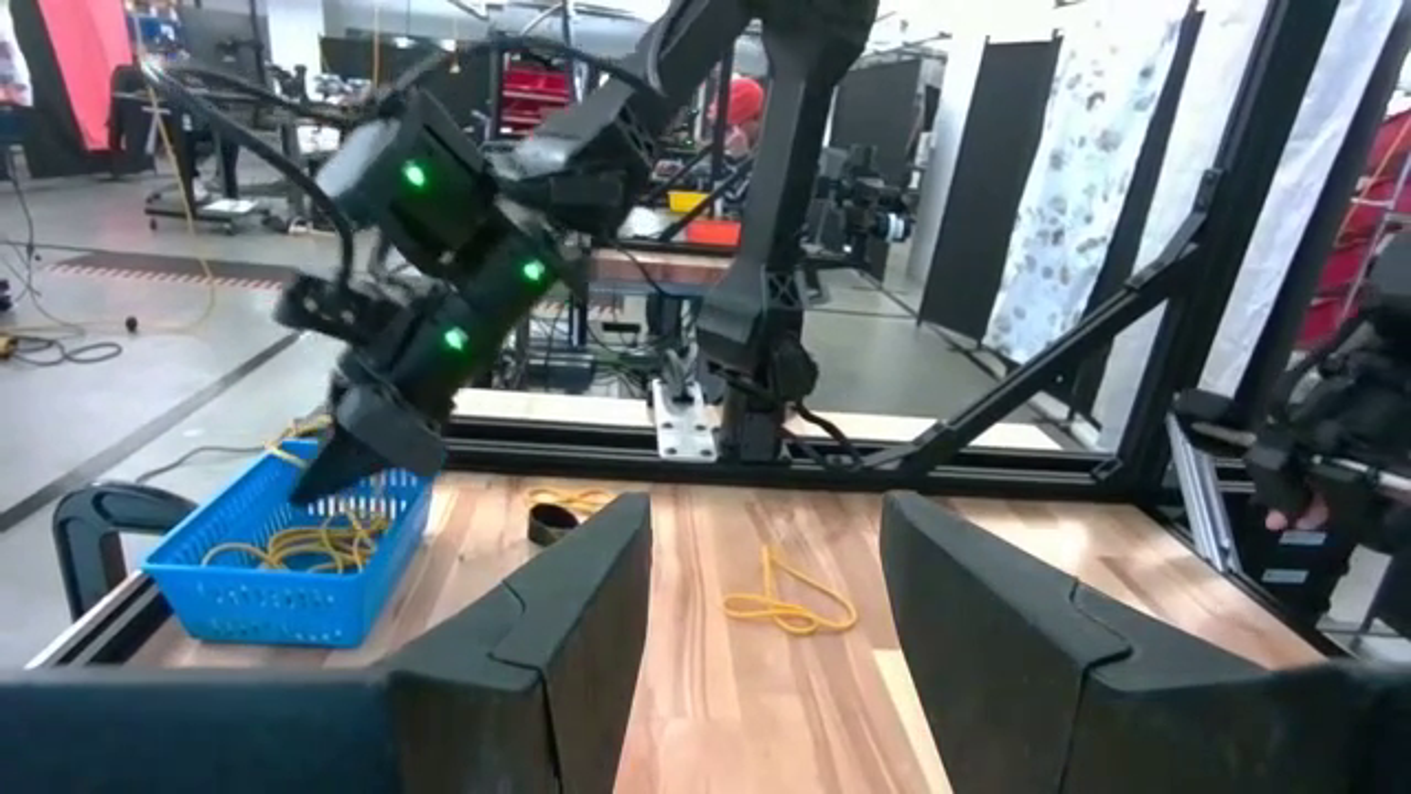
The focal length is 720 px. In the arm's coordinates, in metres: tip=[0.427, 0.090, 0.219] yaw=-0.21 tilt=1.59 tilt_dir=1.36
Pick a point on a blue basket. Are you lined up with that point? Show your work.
Blue basket: at (237, 603)
Spot straight below the gripper: below the image
Error right in the image ≈ -0.241 m
Error up in the image ≈ 0.213 m
Image right, in the arm's axes = (cos(yaw), sin(yaw)) = (cos(-0.21), sin(-0.21)) = (0.978, -0.208)
Image up, in the arm's axes = (-sin(yaw), cos(yaw)) = (0.208, 0.978)
Move = error right × image right + error up × image up = -0.241 × (0.978, -0.208) + 0.213 × (0.208, 0.978) = (-0.191, 0.258) m
Target = tip + move = (0.427, 0.090) + (-0.191, 0.258) = (0.236, 0.348) m
Distance to move = √((-0.191)² + 0.258²) = 0.321 m
Lined up (within 0.02 m)? 0.321 ≥ 0.02, so no
